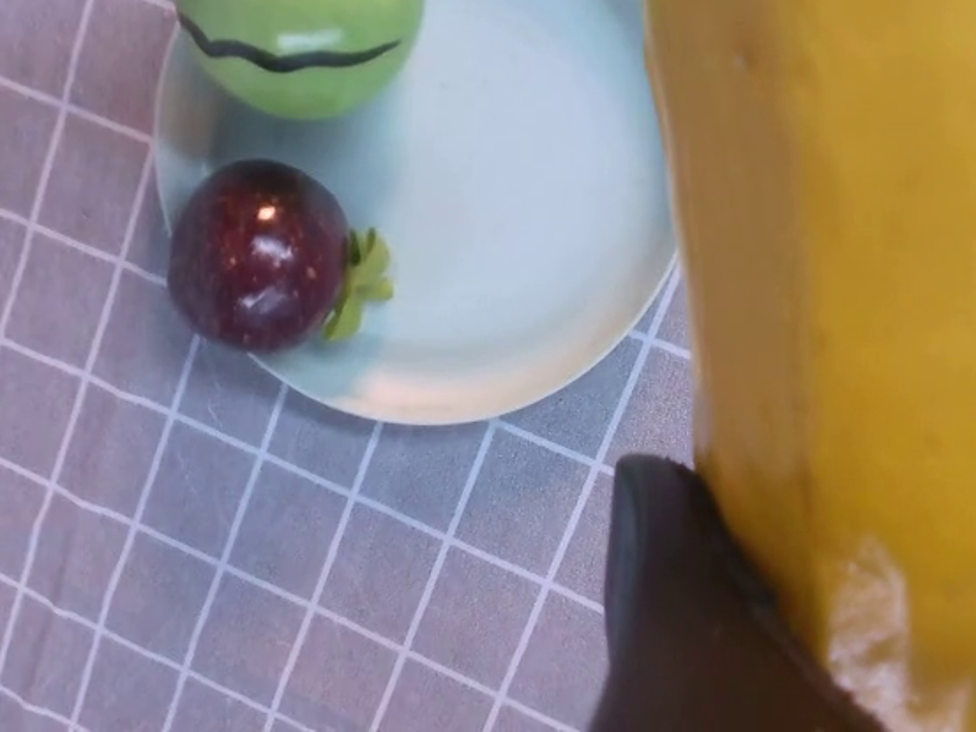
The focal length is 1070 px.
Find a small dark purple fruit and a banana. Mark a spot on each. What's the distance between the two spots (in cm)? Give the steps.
Small dark purple fruit: pixel (255, 251), depth ~ 32.9 cm
Banana: pixel (821, 201), depth ~ 8.0 cm
Difference in the image plane ~ 8.3 cm
Depth difference = 32.9 - 8.0 = 24.9 cm
Distance = sqrt(difference in the image plane**2 + depth difference**2) = sqrt(8.3**2 + 24.9**2) = 26.2 cm
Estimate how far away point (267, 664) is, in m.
0.42
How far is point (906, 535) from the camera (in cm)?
8.4
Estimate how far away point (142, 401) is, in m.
0.41
